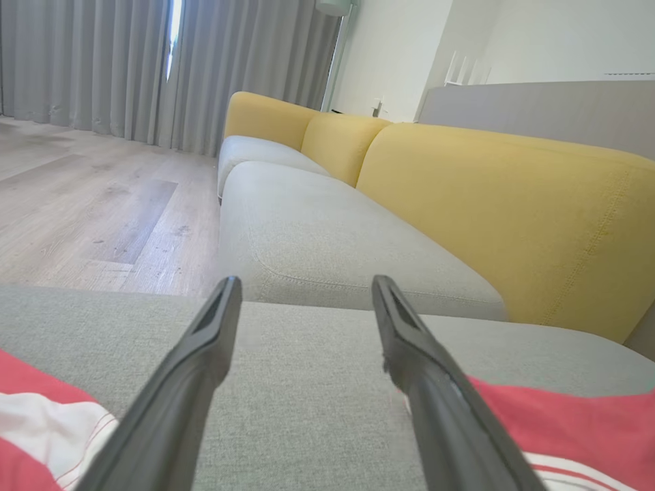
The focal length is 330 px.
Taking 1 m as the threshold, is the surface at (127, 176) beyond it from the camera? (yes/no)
yes
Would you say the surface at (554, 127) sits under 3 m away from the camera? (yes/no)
yes
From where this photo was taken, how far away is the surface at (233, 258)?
0.650 m
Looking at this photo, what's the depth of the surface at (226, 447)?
0.180 m
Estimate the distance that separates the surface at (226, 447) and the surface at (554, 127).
1.293 m
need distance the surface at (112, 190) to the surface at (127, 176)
0.342 m
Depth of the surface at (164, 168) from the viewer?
2.363 m
